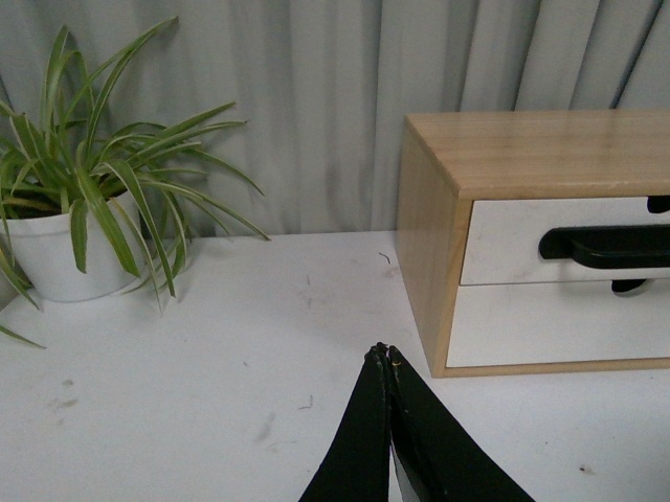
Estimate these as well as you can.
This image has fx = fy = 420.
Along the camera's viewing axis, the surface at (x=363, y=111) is 22.9 in out.
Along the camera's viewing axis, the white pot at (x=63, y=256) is 18.8 in out.
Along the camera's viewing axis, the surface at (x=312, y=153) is 23.9 in out.
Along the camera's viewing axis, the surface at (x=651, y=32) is 19.6 in out.
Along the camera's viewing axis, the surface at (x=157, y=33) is 20.2 in out.
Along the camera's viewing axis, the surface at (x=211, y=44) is 20.5 in out.
